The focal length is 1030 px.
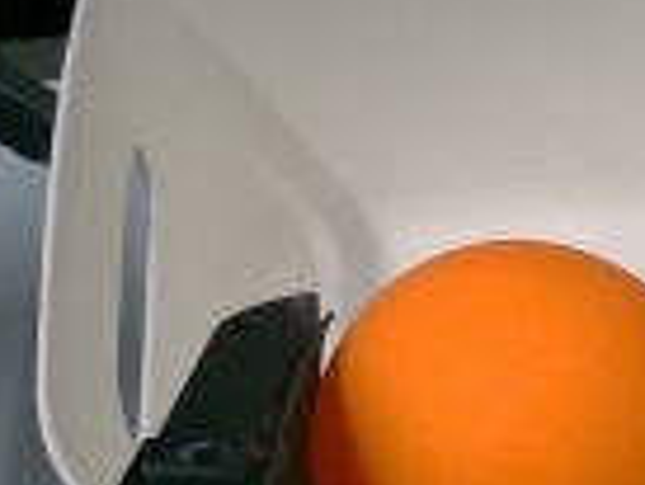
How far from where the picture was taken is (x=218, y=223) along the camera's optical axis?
1.063ft

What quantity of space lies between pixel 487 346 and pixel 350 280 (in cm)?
29.7

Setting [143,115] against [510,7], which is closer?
[143,115]

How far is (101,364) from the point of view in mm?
216

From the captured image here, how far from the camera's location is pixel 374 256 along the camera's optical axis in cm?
37.4

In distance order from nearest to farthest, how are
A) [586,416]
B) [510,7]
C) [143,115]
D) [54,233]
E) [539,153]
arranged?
[586,416] < [54,233] < [143,115] < [510,7] < [539,153]

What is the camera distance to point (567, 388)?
0.07 meters

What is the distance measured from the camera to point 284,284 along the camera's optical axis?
359 millimetres

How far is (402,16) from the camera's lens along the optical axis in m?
0.31

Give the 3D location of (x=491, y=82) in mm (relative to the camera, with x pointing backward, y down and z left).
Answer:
(-330, -51, -55)

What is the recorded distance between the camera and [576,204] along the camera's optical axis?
0.37 m

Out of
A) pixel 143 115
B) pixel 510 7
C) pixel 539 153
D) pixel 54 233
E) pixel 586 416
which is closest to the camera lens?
pixel 586 416

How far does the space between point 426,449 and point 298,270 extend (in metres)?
0.29

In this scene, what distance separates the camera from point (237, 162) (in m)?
0.33

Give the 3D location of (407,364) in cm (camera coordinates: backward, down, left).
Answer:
(-7.6, 0.9, -0.6)

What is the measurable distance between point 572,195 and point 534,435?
312 millimetres

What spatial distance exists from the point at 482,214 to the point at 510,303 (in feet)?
0.98

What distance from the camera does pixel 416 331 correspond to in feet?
0.25

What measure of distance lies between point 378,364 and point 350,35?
0.799ft

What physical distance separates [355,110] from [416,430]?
270 mm

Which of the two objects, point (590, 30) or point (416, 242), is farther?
point (416, 242)

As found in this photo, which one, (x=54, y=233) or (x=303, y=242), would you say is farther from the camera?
(x=303, y=242)

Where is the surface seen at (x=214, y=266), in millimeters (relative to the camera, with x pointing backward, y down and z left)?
(-316, 8, 32)
